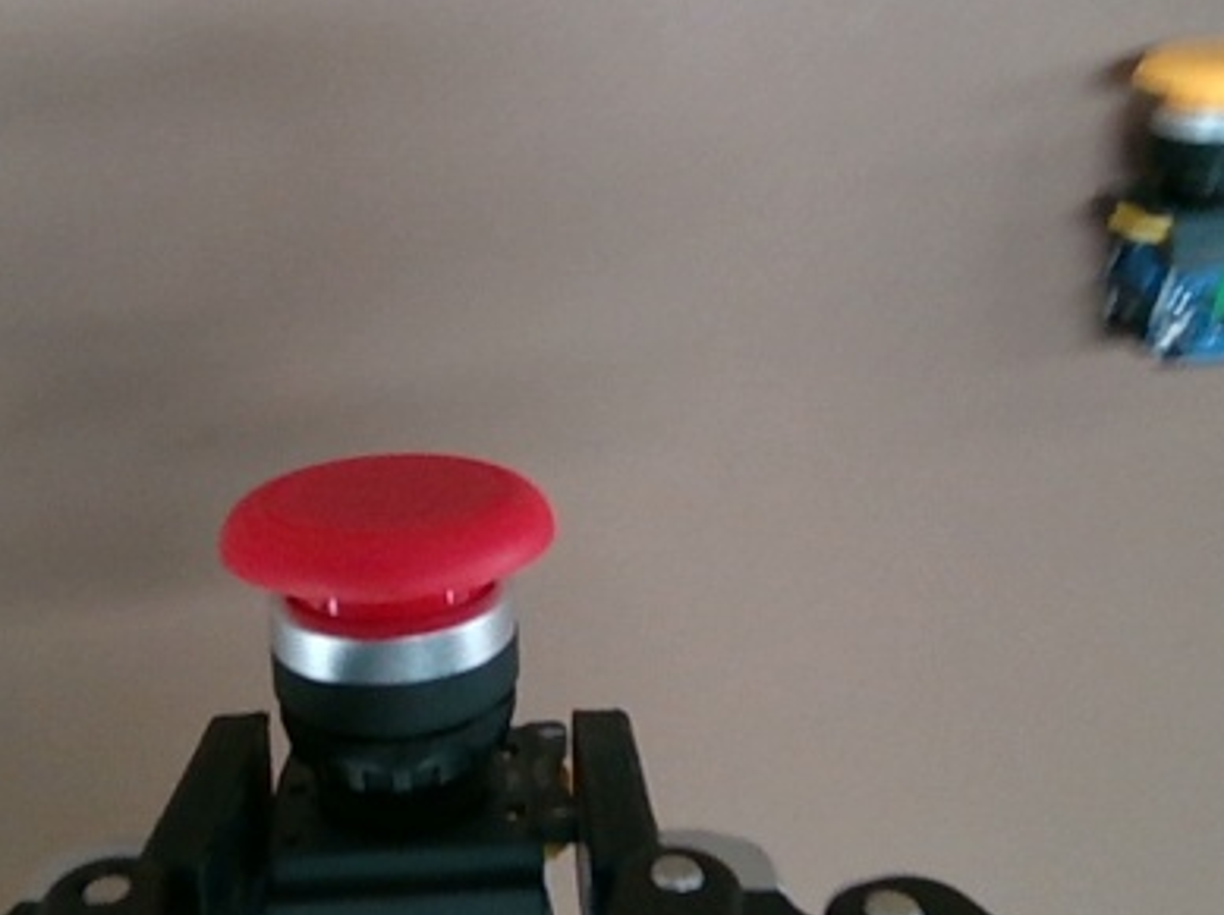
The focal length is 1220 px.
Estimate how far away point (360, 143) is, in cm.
31.0
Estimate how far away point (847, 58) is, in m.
0.309
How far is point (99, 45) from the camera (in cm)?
29.9
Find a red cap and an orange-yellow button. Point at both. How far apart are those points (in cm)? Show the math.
Red cap: pixel (388, 529), depth: about 13.7 cm
Orange-yellow button: pixel (1206, 196), depth: about 29.9 cm
Offset in the image plane: about 19.6 cm
Depth offset = 29.9 - 13.7 = 16.2 cm
Straight-line distance = sqrt(offset in the image plane^2 + depth offset^2) = sqrt(19.6^2 + 16.2^2) = 25.4 cm
